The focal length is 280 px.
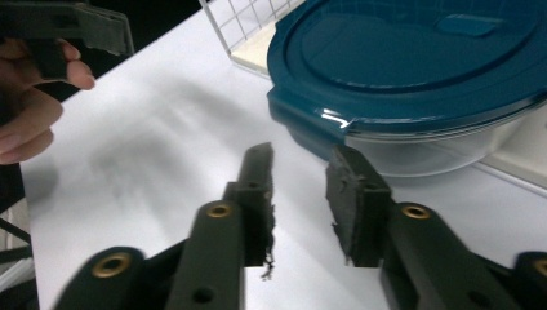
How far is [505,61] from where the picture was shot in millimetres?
119

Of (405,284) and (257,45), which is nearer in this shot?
(405,284)

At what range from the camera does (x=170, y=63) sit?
39.2 centimetres

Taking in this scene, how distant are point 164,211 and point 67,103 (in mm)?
321

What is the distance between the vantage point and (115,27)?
0.547ft

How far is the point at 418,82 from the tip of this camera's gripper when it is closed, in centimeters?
6.9

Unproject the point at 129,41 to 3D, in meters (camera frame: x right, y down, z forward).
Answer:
(-0.089, -0.070, 0.173)

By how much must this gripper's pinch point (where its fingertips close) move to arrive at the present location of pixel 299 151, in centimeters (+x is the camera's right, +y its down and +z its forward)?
(1.2, -0.9, 10.7)

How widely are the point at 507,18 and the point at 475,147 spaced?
65 millimetres

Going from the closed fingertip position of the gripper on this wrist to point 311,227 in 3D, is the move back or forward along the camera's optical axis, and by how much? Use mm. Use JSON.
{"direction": "forward", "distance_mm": 65}

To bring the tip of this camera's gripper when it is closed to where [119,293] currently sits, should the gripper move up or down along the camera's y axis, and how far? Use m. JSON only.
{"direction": "down", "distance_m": 0.018}

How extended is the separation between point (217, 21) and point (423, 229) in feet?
1.478

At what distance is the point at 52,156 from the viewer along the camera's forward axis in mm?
336

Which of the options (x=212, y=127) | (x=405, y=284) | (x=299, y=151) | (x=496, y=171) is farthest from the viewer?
(x=212, y=127)

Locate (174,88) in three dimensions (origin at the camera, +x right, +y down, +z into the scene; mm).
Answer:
(-121, -82, 346)

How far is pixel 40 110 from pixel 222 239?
22.0cm

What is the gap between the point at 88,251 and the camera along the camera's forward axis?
22.4 centimetres

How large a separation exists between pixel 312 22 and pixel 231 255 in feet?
0.561

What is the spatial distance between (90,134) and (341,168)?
0.350 m

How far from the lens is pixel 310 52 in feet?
0.537

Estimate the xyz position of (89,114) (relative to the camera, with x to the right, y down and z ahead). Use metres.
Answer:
(-0.247, -0.054, 0.376)

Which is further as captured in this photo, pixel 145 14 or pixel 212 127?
pixel 145 14

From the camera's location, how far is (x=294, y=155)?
0.218 meters

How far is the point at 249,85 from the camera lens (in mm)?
297

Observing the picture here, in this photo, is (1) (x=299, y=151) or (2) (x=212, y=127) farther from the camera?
(2) (x=212, y=127)

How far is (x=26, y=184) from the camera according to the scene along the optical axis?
0.316 m

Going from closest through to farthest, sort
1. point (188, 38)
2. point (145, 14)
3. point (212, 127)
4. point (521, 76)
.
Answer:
point (521, 76) < point (212, 127) < point (188, 38) < point (145, 14)
